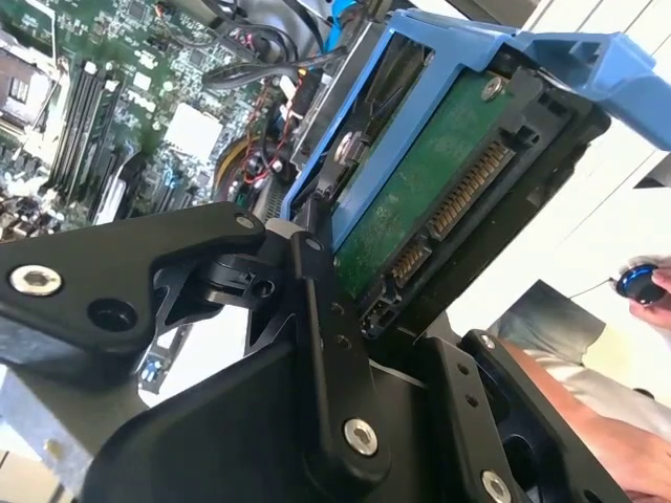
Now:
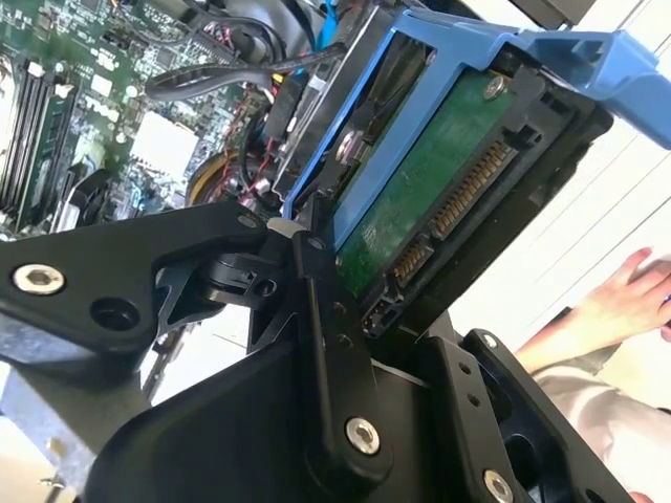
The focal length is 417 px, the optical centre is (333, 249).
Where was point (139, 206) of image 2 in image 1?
[171, 184]
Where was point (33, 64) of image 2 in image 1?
[89, 63]
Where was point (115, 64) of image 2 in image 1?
[155, 63]
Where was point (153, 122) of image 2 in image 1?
[184, 112]
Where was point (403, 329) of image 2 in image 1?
moved
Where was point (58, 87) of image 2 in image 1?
[108, 82]
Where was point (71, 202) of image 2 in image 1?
[120, 177]
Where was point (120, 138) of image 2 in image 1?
[155, 126]
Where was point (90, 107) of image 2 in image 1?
[132, 99]
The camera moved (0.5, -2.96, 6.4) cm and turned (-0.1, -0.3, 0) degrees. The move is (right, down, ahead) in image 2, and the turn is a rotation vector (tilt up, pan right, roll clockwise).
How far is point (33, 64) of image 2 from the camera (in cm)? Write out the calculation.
In image 1: (89, 63)
Lens distortion: small
Without the rotation = (89, 63) rotated by (0.1, 0.3, 0) degrees = (92, 63)
Disparity in x = 92 - 33 = 59 px
Pixels from centre = 92 - 333 = -241 px
Depth = (focal length × move right - pixels from centre × move ahead) / disparity = (417 × 0.5 - (-241) × 6.4) / 59 = (208.5 - (-1542.4)) / 59 = 1750.9 / 59 = 29.7 cm
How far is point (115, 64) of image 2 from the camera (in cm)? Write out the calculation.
In image 1: (155, 63)
Lens distortion: small
Without the rotation = (155, 63) rotated by (0.1, 0.3, 0) degrees = (157, 63)
Disparity in x = 157 - 115 = 42 px
Pixels from centre = 157 - 333 = -176 px
Depth = (focal length × move right - pixels from centre × move ahead) / disparity = (417 × 0.5 - (-176) × 6.4) / 42 = (208.5 - (-1126.4)) / 42 = 1334.9 / 42 = 31.8 cm
